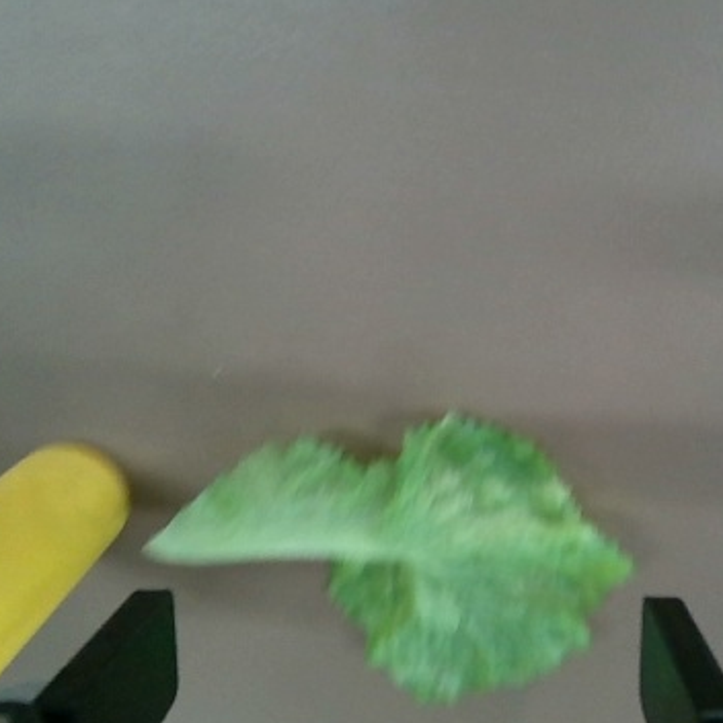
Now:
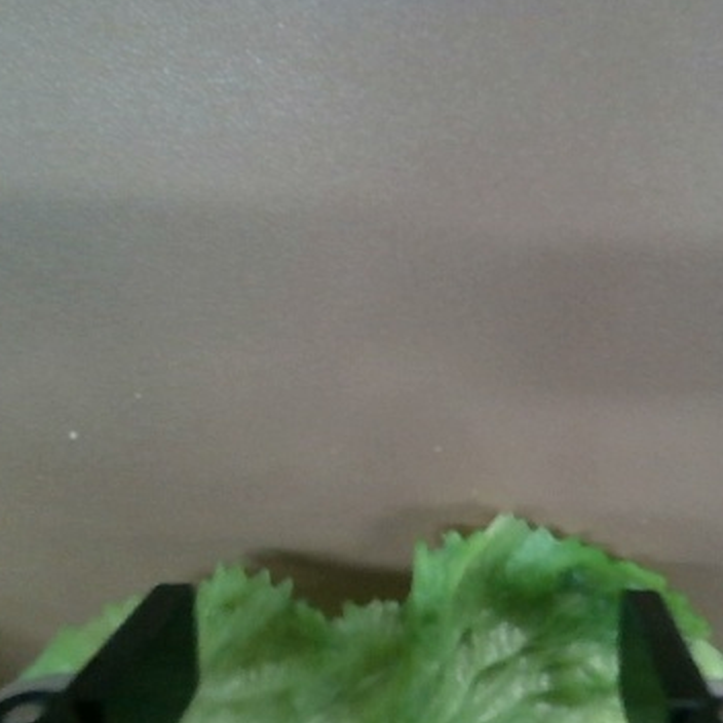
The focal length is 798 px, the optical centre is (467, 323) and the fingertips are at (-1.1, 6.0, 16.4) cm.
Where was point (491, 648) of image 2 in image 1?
[442, 483]
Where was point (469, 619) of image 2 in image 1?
[431, 468]
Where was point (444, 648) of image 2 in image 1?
[418, 483]
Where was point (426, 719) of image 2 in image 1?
[407, 519]
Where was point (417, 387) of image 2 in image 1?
[406, 343]
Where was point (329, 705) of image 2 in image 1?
[357, 512]
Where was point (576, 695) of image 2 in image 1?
[486, 509]
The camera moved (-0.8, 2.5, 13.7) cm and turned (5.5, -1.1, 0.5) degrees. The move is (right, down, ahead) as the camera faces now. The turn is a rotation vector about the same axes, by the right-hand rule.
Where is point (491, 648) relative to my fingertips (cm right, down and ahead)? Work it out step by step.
Match in image 1: (442, 483)
Lens distortion: small
Corrected for the turn = (442, 483) rotated by (-5.5, 1.1, -0.5) degrees = (459, 565)
Shift in y = 565 − 648 = -83 px
Pixels from centre = 565 − 323 = 242 px
Depth = (focal length × move down − pixels from centre × move ahead) / shift = (798 × 2.5 − 242 × 13.7) / (-83) = (1995 − 3315.4) / (-83) = -1320.4 / (-83) = 15.9 cm
Right of the camera = (x − centre x) × depth / focal length = (491 − 467) × 15.9 / 798 = 0.5 cm
Down from the camera = (y − centre y) × depth / focal length = (648 − 323) × 15.9 / 798 = 6.5 cm
From the fingertips = (right, down, depth) − fingertips = (0.5, 6.5, 15.9) − (-1.1, 6.0, 16.4) = (1.6, 0.5, -0.5) cm
Is that point where the fingertips would close? yes
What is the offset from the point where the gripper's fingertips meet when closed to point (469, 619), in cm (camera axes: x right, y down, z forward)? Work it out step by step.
Match in image 1: (431, 468)
Lens distortion: small
Corrected for the turn = (431, 468) rotated by (-5.5, 1.1, -0.5) degrees = (447, 549)
Shift in y = 549 − 619 = -70 px
Pixels from centre = 549 − 323 = 226 px
Depth = (focal length × move down − pixels from centre × move ahead) / shift = (798 × 2.5 − 226 × 13.7) / (-70) = (1995 − 3096.2) / (-70) = -1101.2 / (-70) = 15.7 cm
Right of the camera = (x − centre x) × depth / focal length = (469 − 467) × 15.7 / 798 = 0.0 cm
Down from the camera = (y − centre y) × depth / focal length = (619 − 323) × 15.7 / 798 = 5.8 cm
From the fingertips = (right, down, depth) − fingertips = (0.0, 5.8, 15.7) − (-1.1, 6.0, 16.4) = (1.1, -0.2, -0.7) cm
Is that point where the fingertips would close? yes
